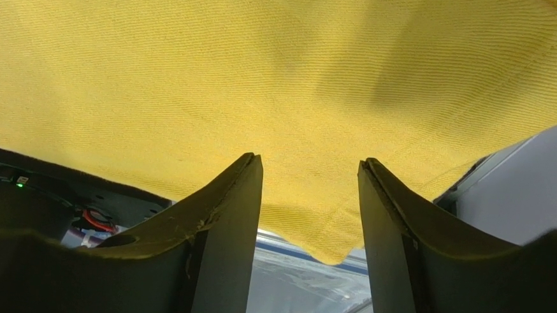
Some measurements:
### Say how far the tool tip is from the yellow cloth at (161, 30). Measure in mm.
82mm.

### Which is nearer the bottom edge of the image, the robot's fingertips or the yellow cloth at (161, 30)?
The robot's fingertips.

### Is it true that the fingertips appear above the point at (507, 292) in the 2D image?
Yes.

